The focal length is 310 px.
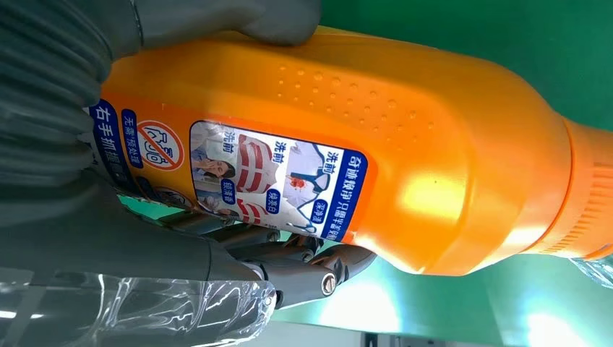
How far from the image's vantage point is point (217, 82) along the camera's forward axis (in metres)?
0.123

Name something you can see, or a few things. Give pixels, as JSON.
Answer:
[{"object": "bottle", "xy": [405, 160]}]
